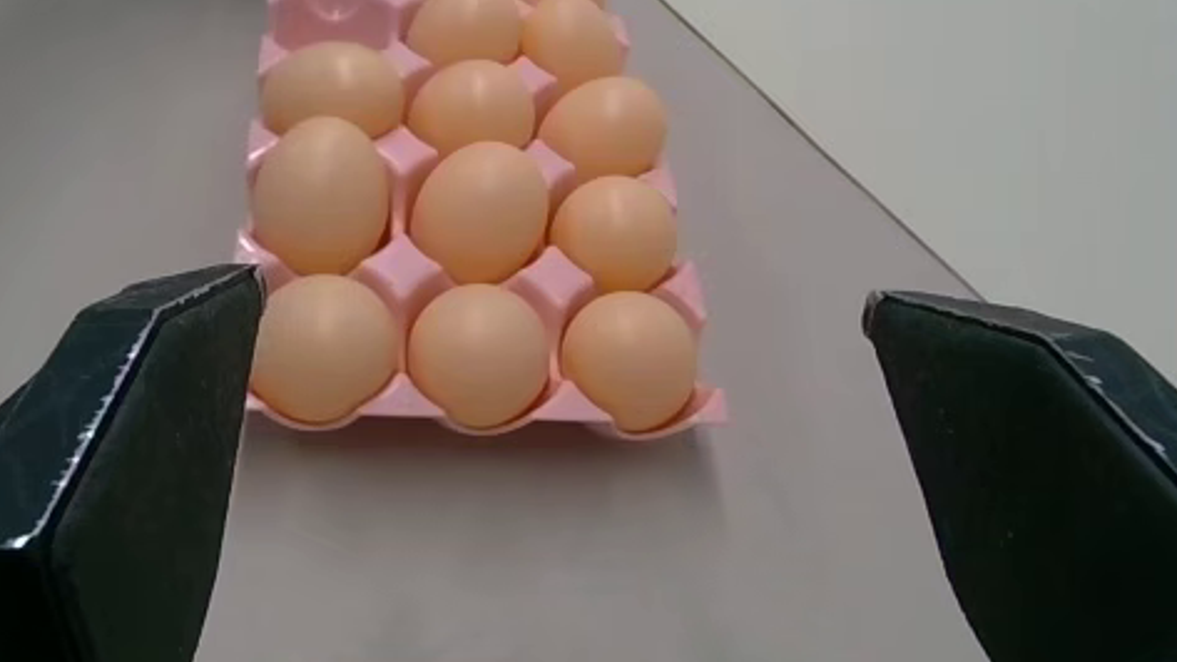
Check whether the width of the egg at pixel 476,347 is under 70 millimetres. yes
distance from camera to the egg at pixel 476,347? 24.9 centimetres from the camera.
